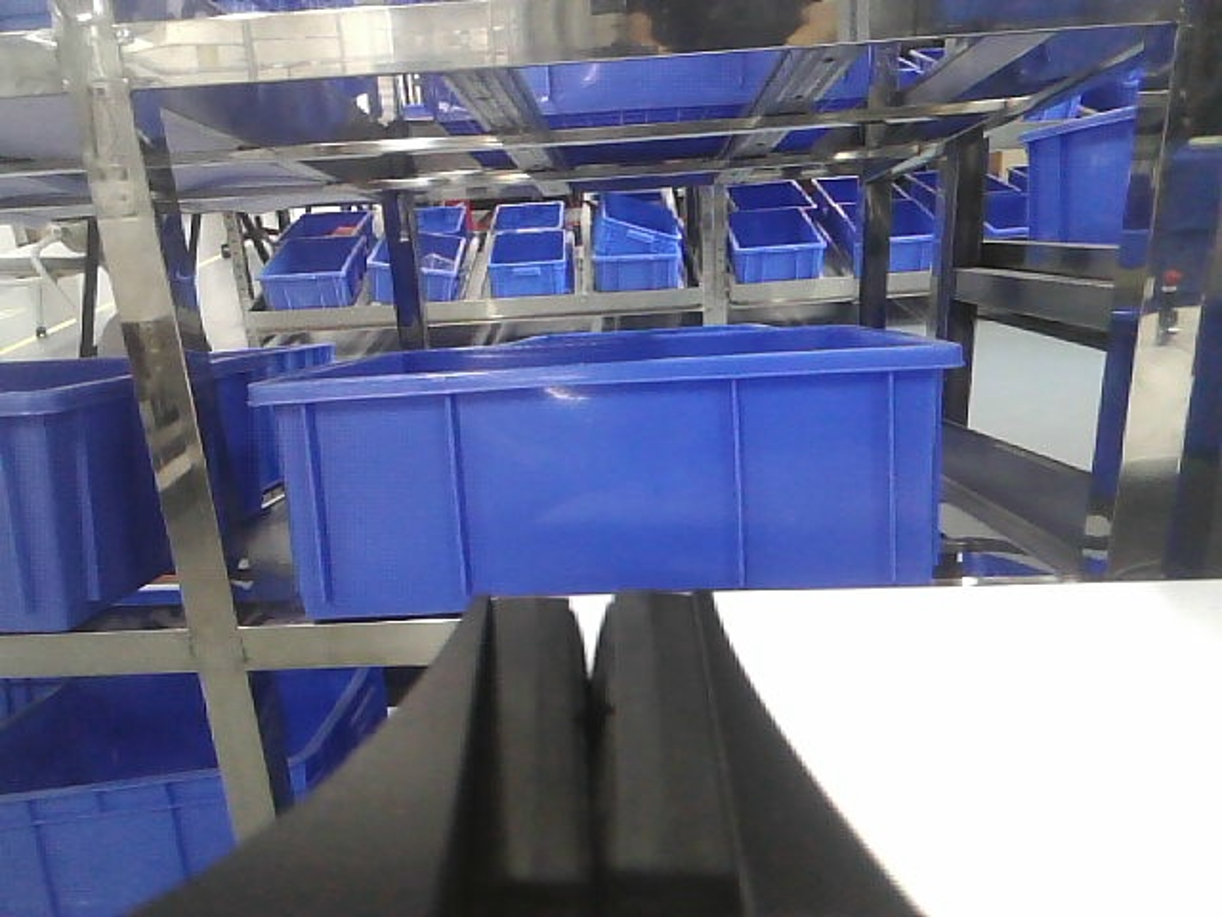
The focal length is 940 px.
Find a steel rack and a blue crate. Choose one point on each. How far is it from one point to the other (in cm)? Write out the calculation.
Steel rack: pixel (163, 383), depth ≈ 63.8 cm
Blue crate: pixel (611, 469), depth ≈ 63.4 cm
Gap across the image ≈ 30.7 cm
Depth gap = 63.8 - 63.4 = 0.4 cm
Total distance = √(gap across the image² + depth gap²) = √(30.7² + 0.4²) = 30.7 cm
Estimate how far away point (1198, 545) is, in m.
0.67
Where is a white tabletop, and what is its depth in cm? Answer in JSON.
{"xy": [993, 747], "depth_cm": 42.8}
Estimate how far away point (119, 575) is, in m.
0.73
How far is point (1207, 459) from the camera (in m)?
0.66
